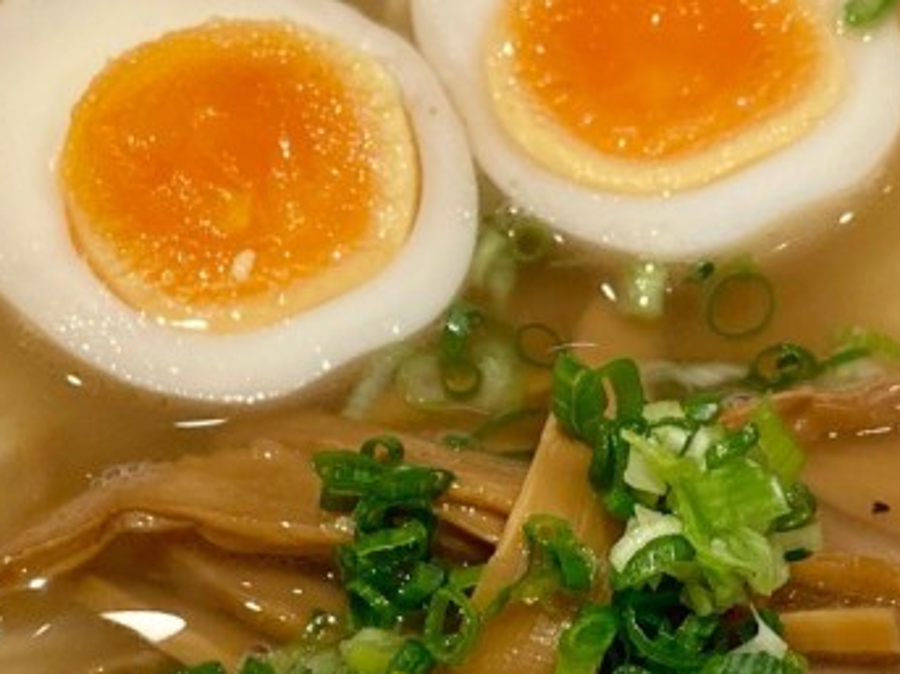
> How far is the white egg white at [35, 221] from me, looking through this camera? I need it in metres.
~0.32 metres
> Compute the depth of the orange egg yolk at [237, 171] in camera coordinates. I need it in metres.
~0.31 metres
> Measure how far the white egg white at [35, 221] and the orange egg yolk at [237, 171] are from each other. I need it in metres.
~0.02 metres
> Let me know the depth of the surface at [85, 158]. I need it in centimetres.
~31 centimetres
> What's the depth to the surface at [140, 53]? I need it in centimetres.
~32 centimetres
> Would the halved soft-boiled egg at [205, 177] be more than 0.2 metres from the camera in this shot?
yes
